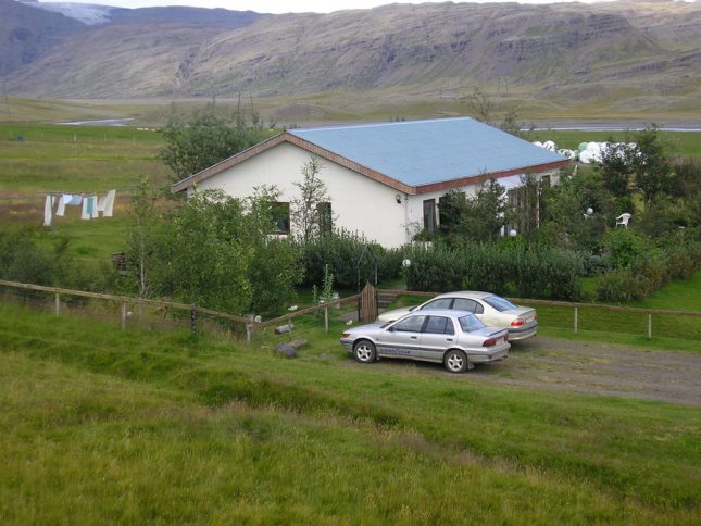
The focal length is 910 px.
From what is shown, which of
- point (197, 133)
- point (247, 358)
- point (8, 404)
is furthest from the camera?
point (197, 133)

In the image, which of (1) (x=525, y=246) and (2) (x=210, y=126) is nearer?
(1) (x=525, y=246)

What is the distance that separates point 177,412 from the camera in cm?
1258

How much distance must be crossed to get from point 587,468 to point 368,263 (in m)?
16.8

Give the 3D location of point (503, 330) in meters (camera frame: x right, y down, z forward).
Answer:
(3.27, 1.45, 19.50)

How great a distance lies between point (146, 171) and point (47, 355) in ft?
151

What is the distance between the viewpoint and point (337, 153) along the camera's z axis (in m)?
31.2

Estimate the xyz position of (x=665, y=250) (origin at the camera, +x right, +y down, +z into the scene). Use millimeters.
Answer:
(10491, -416, 30438)

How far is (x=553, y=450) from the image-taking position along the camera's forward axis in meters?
12.0

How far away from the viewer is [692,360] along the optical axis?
20.2 meters

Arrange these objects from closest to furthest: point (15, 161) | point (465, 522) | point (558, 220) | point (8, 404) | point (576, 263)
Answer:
point (465, 522)
point (8, 404)
point (576, 263)
point (558, 220)
point (15, 161)

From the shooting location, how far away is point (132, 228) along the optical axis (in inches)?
961

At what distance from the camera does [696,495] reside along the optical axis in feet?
34.6

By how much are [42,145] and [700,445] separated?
73.8m

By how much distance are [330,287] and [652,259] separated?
10.0 metres

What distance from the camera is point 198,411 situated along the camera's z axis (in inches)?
507

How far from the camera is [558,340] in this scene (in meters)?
22.4

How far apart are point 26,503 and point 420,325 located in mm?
11858

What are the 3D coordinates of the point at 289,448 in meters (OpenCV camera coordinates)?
(-0.75, 2.28, 11.27)

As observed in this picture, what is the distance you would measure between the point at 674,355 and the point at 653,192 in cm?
2033

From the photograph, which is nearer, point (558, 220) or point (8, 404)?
point (8, 404)

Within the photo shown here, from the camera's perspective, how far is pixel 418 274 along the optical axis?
26641 mm

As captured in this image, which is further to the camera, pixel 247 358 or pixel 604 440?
pixel 247 358
